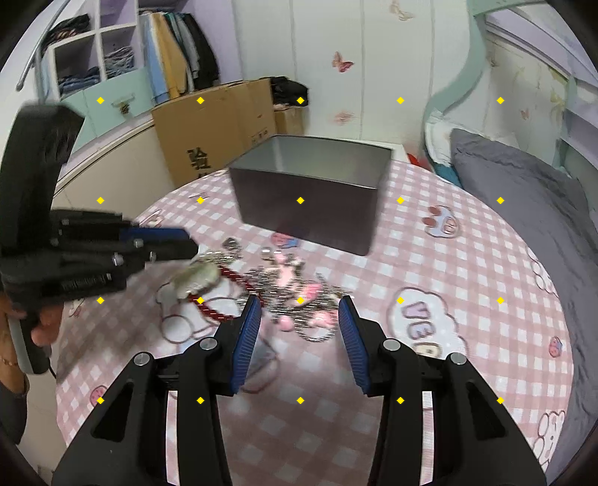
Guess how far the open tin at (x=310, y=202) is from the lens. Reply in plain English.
Depth: 7.2 in.

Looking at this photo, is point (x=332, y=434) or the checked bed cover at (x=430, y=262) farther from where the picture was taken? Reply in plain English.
The checked bed cover at (x=430, y=262) is farther.

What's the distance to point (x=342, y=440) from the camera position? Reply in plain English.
Somewhere near 3.7 in.

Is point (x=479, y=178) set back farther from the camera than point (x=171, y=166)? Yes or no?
no

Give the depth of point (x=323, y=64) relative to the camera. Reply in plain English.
Close to 40.0 in.

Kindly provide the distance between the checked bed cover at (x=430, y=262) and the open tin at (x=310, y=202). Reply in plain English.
It comes to 4.7 in.

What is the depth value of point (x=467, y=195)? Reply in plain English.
Point (x=467, y=195) sits about 10.2 in away.

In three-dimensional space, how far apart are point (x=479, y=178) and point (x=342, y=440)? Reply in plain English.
approx 38.3 in

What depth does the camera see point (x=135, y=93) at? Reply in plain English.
Depth: 27.1 in.

